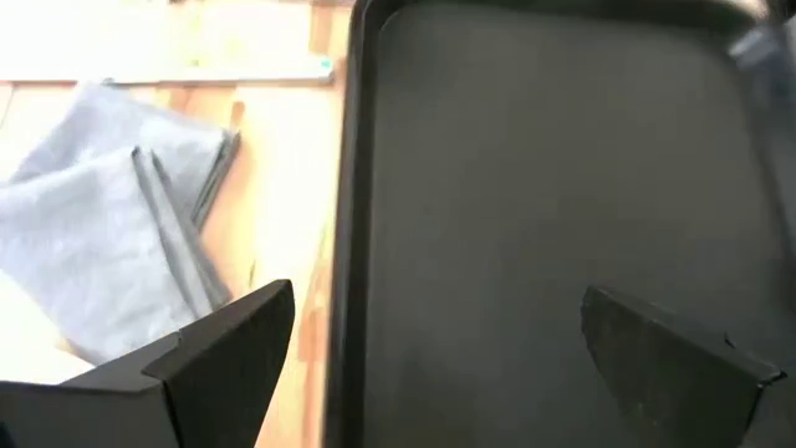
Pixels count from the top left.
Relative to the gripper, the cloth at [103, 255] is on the left.
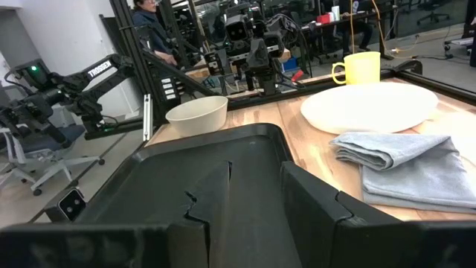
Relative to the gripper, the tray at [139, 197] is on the left.
